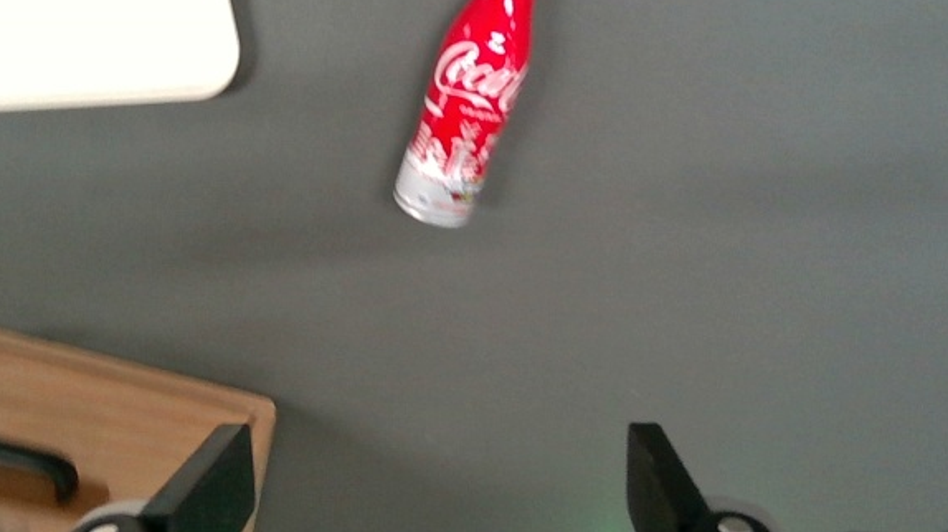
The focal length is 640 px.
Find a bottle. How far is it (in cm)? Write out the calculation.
Position in the image: (483, 63)
Endpoints: (438, 56), (521, 84)
Span in the image = sqrt((521 - 438)^2 + (84 - 56)^2) = 88 px
Actual span ≈ 5.1 cm
Depth = focal length * actual span / span in the image = 640 * 5.1 / 88 = 37.1 cm
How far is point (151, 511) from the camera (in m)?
0.108
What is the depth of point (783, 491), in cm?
57.2
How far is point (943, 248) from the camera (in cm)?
46.2
